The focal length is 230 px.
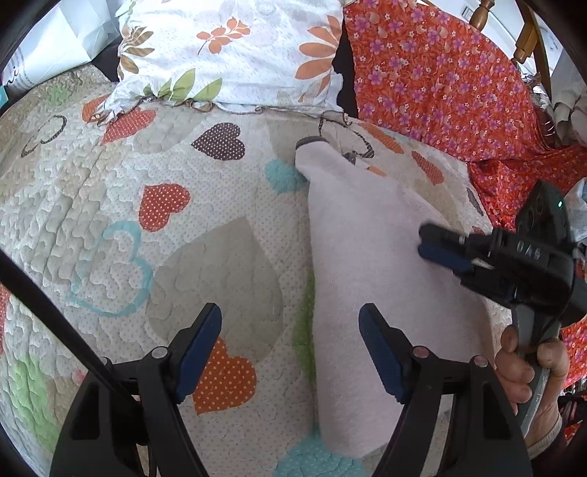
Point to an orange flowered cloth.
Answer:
(458, 91)

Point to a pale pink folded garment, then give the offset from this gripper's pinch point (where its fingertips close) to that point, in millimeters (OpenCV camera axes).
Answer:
(367,257), offset (60, -26, 37)

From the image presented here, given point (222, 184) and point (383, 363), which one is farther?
point (222, 184)

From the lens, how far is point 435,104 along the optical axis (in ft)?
1.233

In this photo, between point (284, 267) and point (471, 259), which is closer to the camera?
point (471, 259)

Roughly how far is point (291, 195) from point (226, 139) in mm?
122

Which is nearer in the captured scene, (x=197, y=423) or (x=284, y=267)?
(x=197, y=423)

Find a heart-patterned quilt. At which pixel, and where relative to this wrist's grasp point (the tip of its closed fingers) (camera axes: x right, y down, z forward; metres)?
(146, 220), offset (-0.140, -0.060, 0.058)

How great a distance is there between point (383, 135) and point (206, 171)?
35.4 centimetres

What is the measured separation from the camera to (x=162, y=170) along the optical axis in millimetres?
219

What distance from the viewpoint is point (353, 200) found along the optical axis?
0.644 ft

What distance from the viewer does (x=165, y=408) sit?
4.4 cm

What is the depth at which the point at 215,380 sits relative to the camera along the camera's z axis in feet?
0.449

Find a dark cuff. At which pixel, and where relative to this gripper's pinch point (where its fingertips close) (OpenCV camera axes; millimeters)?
(309, 140), offset (23, -158, 112)

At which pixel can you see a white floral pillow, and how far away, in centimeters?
[234, 55], 23.5 centimeters

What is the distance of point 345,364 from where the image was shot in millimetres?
131

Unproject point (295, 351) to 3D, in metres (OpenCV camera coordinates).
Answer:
(0.004, 0.082, 0.163)

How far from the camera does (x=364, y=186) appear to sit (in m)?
0.220

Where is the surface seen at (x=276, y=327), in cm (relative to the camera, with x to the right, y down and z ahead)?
(-1.1, 6.4, 17.0)

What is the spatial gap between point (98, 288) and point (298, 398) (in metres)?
0.189

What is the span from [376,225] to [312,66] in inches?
11.21

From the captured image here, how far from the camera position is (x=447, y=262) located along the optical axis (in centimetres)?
17.0
